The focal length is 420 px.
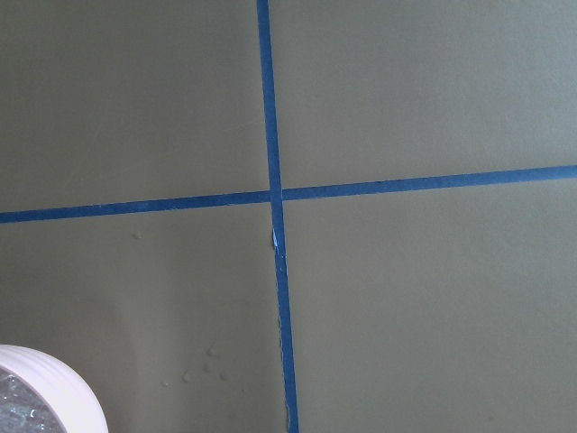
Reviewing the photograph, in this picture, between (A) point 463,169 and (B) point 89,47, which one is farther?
(B) point 89,47

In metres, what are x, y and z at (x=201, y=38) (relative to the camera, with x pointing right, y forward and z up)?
(-0.078, 0.368, 0.156)

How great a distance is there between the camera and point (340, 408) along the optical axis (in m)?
0.361

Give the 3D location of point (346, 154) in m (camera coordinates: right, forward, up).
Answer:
(0.049, 0.357, 0.052)

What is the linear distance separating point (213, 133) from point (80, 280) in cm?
18.3

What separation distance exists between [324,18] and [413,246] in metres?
0.209

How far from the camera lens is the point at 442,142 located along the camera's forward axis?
13.76 inches

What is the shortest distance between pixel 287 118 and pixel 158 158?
0.121 metres

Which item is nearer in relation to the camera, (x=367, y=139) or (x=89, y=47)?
(x=367, y=139)

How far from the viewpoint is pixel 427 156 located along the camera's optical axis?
1.150 ft

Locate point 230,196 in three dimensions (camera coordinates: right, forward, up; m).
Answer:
(-0.052, 0.368, 0.017)

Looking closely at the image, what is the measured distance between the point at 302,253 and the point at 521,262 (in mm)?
182

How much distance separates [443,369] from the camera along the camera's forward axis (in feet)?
1.156

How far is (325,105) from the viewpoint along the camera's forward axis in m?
0.358

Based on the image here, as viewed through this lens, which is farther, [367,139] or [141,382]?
[141,382]

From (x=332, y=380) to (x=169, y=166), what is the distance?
0.774ft

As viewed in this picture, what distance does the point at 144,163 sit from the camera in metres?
0.375

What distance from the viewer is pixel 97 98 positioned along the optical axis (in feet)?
1.241

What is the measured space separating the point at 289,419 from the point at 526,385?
0.661ft

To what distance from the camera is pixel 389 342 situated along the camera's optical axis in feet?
1.169

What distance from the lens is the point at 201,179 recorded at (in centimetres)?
37.0
